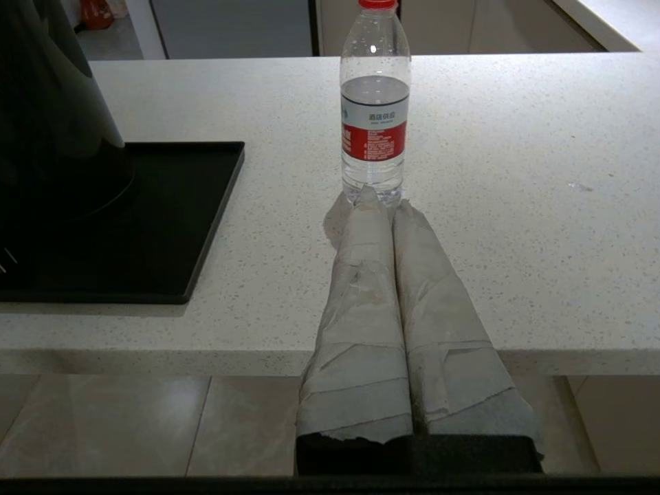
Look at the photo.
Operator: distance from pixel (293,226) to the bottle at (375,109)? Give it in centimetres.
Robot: 14.2
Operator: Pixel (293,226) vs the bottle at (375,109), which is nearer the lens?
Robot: bottle at (375,109)
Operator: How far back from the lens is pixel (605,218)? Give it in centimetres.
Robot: 43.5
